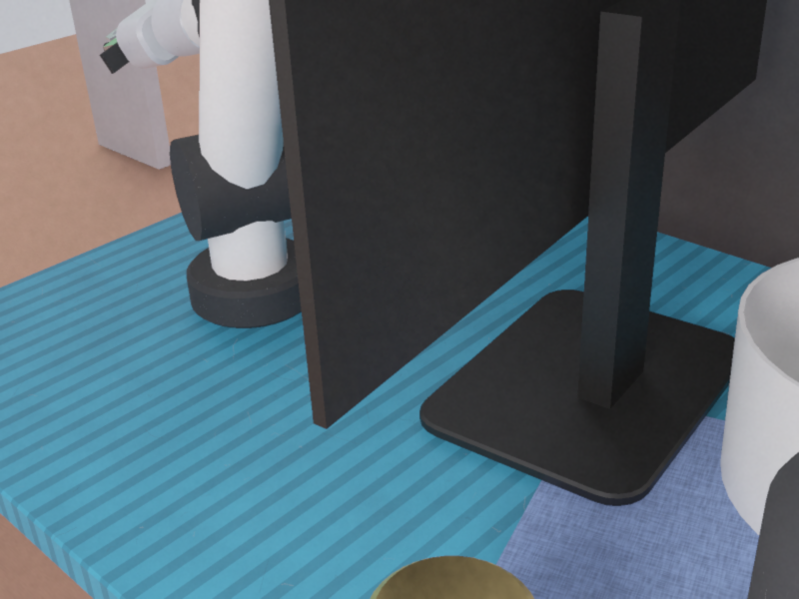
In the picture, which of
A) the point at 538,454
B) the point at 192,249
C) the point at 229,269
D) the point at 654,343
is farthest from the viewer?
the point at 192,249

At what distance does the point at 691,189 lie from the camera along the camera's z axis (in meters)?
1.072

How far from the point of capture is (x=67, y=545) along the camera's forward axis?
2.017 feet

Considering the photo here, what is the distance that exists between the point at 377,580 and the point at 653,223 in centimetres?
29.2

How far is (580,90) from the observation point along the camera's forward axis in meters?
0.579

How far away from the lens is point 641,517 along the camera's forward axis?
61.4 centimetres

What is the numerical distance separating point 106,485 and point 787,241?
71.1 centimetres

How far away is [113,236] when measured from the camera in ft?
9.789

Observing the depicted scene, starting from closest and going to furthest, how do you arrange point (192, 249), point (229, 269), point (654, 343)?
1. point (654, 343)
2. point (229, 269)
3. point (192, 249)

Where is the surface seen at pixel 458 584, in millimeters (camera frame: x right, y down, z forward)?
(25, 121, 427)

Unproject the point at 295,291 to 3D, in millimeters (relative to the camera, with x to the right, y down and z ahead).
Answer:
(-86, -7, 823)

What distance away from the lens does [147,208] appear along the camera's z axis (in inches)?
123.85

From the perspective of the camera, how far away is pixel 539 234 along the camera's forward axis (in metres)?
0.587

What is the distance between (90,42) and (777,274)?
10.321 feet

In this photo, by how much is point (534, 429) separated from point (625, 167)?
7.41 inches

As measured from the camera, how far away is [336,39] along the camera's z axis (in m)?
0.390

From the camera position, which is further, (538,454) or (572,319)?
(572,319)

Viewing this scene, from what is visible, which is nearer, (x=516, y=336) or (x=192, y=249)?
(x=516, y=336)

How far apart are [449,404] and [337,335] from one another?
273 mm

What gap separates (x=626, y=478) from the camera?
630 millimetres

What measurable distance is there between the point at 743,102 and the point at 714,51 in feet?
0.872

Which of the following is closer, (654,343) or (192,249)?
(654,343)

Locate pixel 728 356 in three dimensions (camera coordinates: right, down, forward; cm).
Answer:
(24.3, 4.2, 74.2)
